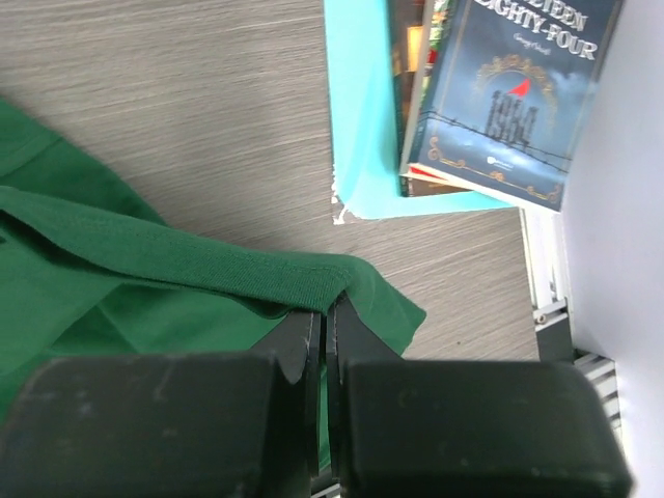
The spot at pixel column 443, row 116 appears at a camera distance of 0.31 m.
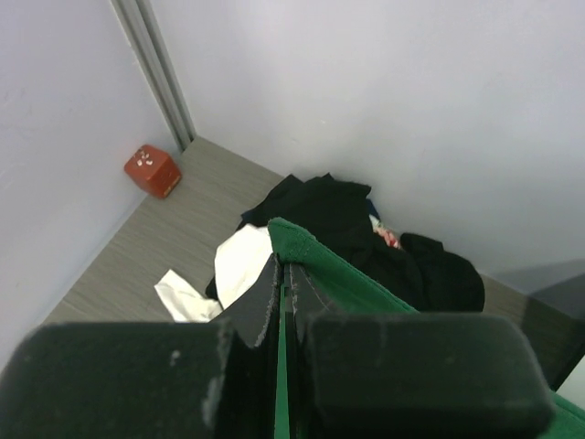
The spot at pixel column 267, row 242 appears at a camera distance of 0.40 m.
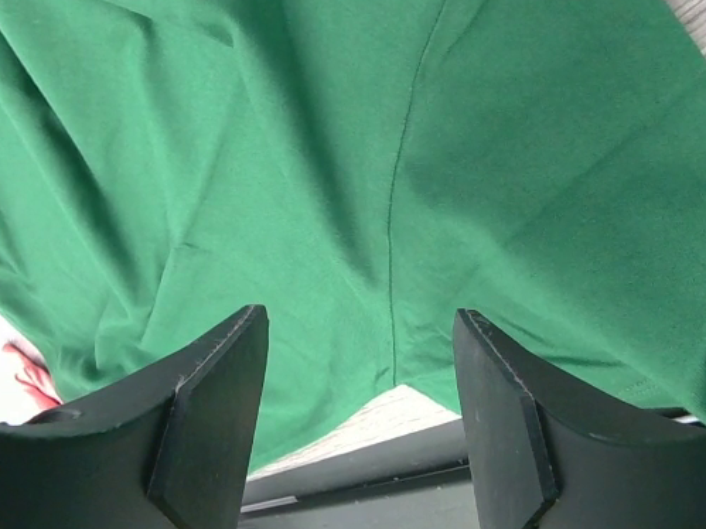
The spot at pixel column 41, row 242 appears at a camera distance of 0.44 m.
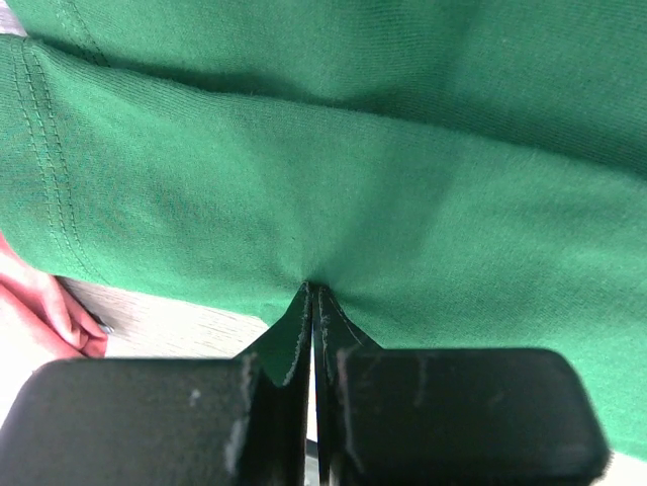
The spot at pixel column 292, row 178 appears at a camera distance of 0.11 m.
